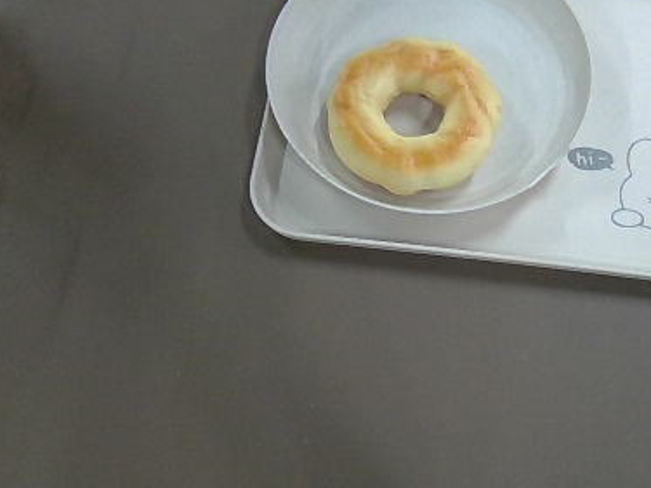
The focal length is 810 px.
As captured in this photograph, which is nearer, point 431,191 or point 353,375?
point 353,375

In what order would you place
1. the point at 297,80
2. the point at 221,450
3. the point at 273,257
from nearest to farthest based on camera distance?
the point at 221,450 < the point at 273,257 < the point at 297,80

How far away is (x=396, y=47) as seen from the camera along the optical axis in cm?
49.7

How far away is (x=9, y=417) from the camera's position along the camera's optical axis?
455 mm

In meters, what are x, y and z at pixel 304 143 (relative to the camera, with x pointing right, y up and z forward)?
(-0.012, 0.061, 0.495)

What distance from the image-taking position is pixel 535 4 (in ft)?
1.718

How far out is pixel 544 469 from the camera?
42.2cm

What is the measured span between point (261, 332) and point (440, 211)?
4.84 inches

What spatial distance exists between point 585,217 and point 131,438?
0.290 m

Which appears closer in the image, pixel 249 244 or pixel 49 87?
pixel 249 244

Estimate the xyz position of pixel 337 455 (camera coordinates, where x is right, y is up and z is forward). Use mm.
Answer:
(7, -114, 433)

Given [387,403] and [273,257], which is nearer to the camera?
[387,403]

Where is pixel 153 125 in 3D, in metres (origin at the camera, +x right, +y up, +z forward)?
(-0.107, 0.074, 0.522)

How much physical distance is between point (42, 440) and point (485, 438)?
0.239 m

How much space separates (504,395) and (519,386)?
0.010 meters

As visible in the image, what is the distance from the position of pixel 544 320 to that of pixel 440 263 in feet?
0.227

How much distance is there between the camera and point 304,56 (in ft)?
1.714

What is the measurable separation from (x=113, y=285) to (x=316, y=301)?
0.118 m

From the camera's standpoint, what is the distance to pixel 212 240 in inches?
19.23

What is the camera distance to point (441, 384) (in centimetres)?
44.4

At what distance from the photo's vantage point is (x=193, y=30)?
21.60 inches

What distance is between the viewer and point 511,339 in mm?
452

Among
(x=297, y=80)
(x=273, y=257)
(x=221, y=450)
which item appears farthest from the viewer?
(x=297, y=80)
